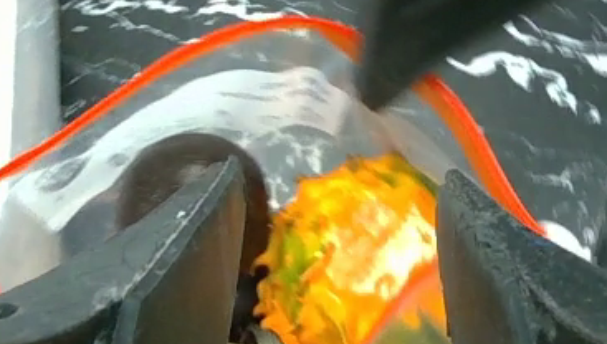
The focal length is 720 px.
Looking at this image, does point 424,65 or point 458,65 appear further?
point 458,65

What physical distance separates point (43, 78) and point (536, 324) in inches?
18.01

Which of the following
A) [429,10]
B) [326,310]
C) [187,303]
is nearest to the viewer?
[187,303]

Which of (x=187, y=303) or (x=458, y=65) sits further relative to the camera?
(x=458, y=65)

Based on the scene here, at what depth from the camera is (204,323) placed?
118mm

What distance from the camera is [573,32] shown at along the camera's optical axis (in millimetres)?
522

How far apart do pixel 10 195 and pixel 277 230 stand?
13.9 centimetres

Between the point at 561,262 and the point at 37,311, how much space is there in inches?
2.52

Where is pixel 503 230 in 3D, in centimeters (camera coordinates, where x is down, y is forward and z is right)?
(0.9, 10.5, 3.0)

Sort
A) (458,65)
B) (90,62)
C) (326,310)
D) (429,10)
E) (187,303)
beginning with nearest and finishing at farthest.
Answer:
(187,303) < (429,10) < (326,310) < (458,65) < (90,62)

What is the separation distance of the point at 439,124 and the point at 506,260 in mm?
172

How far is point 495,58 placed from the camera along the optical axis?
1.702 ft

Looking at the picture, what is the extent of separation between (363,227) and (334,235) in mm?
11

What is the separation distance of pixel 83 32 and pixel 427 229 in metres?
0.393

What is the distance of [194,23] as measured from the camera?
55.9 centimetres

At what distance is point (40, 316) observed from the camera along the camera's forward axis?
7.8 centimetres

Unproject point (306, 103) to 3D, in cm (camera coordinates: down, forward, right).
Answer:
(-2.7, 28.3, 0.2)

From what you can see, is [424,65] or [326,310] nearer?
[424,65]

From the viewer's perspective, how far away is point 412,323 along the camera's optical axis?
26.0 cm

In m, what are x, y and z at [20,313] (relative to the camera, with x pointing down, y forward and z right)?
(0.015, 0.079, -0.030)

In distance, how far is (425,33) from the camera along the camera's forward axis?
22.9 cm

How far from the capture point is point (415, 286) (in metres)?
0.257

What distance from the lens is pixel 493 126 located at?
49.4 centimetres
